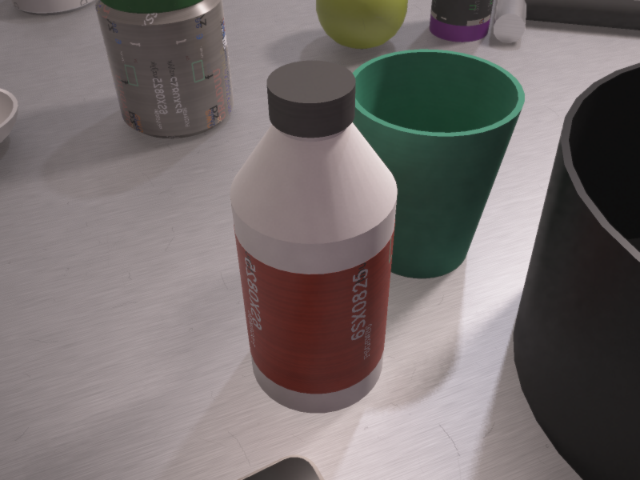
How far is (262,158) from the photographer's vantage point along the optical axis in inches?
9.06

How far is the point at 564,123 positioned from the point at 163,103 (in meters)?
0.276

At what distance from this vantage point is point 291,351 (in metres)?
0.266

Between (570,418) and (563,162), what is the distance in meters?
0.103

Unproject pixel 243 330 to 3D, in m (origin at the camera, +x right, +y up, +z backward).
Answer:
(-0.039, -0.046, -0.331)

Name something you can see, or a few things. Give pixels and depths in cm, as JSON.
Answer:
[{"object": "bottle", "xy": [314, 243], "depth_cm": 22.5}]

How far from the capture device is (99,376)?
0.310 metres

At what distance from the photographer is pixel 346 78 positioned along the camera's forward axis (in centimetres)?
22.0

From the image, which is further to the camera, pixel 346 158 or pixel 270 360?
pixel 270 360

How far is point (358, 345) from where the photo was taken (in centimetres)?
27.0

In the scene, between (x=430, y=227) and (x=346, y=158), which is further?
(x=430, y=227)

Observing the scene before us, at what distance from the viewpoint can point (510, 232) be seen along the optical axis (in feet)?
1.262

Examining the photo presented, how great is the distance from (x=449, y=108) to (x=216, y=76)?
17.5 cm

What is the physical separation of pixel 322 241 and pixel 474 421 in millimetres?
124

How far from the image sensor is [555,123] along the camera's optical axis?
0.474 metres

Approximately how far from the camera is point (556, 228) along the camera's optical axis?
9.78 inches

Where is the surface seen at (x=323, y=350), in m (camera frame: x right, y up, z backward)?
(0.001, -0.045, -0.263)

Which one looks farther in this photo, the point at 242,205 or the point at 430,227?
the point at 430,227
